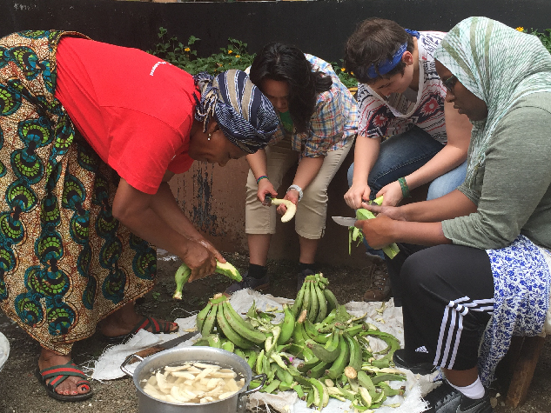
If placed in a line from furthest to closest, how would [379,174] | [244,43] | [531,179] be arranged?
[244,43] > [379,174] > [531,179]

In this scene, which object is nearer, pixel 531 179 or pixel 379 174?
pixel 531 179

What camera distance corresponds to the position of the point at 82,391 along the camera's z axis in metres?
2.92

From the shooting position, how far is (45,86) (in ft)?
8.78

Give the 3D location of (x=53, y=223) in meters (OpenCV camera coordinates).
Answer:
(-1.02, 0.08, 2.80)

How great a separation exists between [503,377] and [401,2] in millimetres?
3647

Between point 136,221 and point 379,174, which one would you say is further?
point 379,174

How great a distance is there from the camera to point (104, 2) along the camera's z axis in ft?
18.4

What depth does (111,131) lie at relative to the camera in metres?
2.48

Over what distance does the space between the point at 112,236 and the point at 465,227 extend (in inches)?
67.9

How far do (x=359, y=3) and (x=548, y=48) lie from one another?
1752mm

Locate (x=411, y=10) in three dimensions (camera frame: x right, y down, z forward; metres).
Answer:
(1.22, -1.76, 5.41)

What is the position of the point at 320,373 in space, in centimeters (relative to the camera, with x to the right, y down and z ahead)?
(22, 81, 294)

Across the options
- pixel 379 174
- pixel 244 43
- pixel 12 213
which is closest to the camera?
pixel 12 213

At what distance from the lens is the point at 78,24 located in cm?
532

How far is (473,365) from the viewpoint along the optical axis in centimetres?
253

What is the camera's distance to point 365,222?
2.86 meters

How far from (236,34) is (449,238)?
4340 mm

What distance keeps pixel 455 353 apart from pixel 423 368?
1.79 ft

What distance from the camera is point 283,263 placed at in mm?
4812

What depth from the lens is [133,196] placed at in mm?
2488

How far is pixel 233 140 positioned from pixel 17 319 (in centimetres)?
138

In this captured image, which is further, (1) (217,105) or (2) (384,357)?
(2) (384,357)
